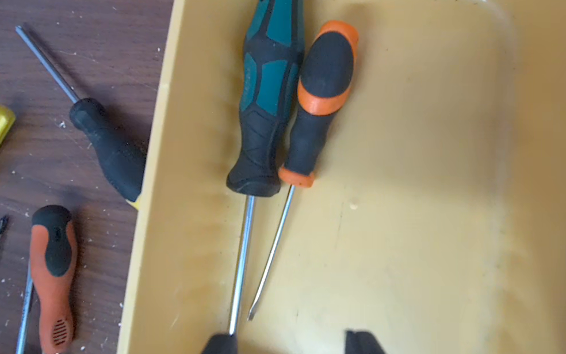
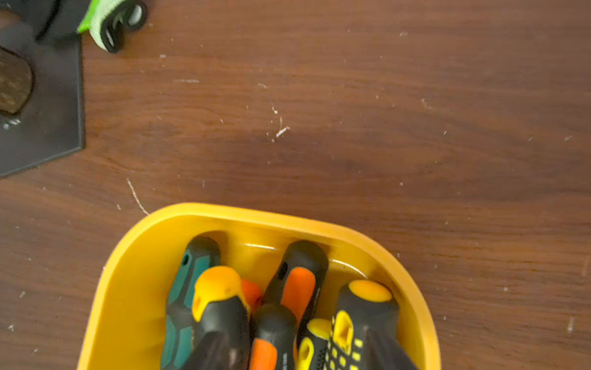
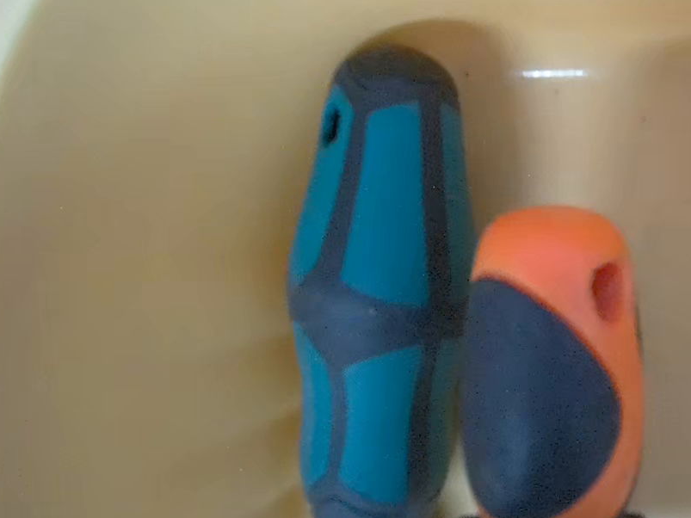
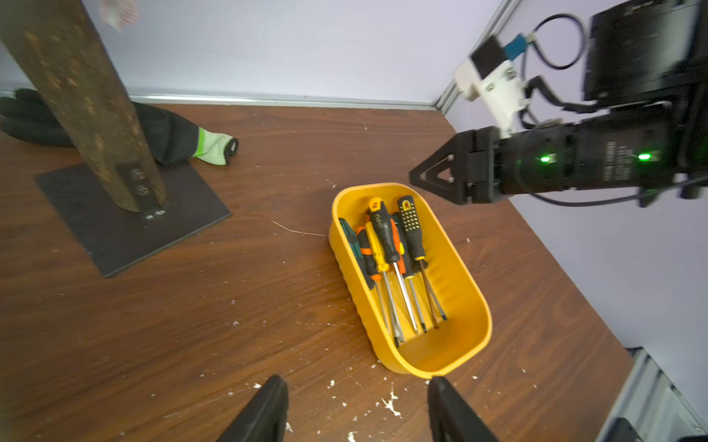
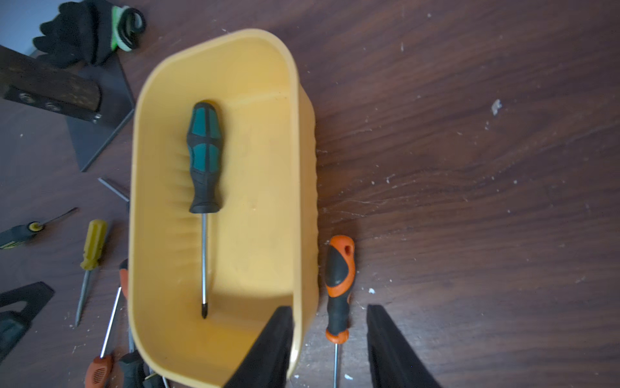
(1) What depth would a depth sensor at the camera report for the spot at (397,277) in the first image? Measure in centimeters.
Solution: Around 19.9 cm.
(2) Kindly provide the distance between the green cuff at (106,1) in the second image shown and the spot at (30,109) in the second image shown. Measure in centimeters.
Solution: Around 11.7 cm.
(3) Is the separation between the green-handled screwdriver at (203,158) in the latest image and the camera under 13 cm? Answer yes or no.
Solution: No.
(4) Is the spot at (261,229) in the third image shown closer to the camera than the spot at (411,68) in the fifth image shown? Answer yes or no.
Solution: Yes.
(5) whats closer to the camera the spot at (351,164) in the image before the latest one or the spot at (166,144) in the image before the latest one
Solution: The spot at (166,144) in the image before the latest one.
